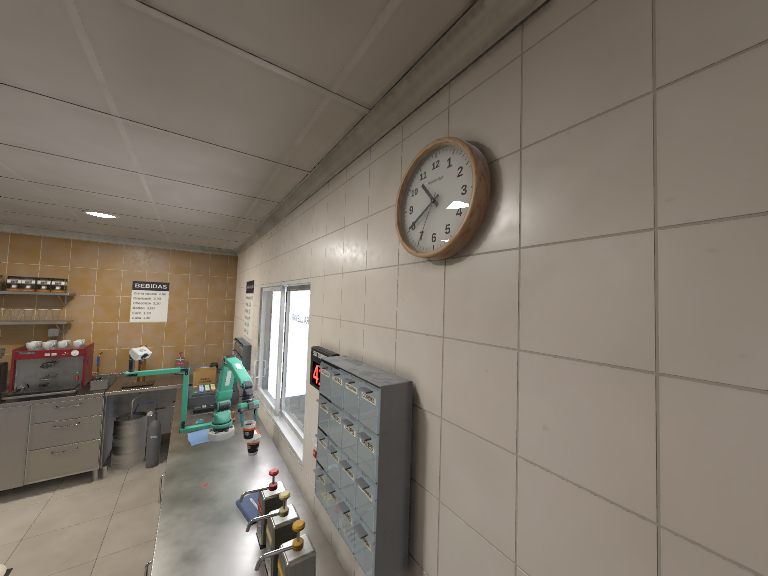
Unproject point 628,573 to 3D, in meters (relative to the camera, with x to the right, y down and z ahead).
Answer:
(0.345, 0.403, 0.405)

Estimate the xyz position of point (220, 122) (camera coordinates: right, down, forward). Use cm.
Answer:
(-61.8, -62.6, 108.4)

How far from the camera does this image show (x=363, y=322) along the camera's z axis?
105.9cm

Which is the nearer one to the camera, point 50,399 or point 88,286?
point 50,399

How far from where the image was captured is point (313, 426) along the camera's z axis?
4.616 ft

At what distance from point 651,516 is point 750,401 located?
0.652 ft

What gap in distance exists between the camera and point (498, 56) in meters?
0.632

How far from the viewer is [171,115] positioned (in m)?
1.051

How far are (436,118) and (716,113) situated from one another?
0.566 meters

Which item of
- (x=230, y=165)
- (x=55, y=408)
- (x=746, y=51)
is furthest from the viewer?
(x=55, y=408)

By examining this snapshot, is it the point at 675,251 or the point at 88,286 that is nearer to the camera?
the point at 675,251

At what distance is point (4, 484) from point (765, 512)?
4571mm

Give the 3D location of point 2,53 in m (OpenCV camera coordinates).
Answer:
(-1.065, -0.654, 0.800)

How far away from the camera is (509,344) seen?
22.58 inches

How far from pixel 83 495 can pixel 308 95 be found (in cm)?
397.7

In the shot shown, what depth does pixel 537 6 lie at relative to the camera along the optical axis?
1.823 feet

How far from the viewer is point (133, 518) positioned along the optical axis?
7.865ft

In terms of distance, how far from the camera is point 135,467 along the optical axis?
10.164ft

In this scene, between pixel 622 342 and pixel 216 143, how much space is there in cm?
151.9

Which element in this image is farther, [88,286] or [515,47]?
[88,286]

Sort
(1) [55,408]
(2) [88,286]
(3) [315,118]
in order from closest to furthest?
1. (3) [315,118]
2. (1) [55,408]
3. (2) [88,286]

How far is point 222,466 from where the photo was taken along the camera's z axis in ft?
5.548

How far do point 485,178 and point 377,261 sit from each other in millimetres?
473
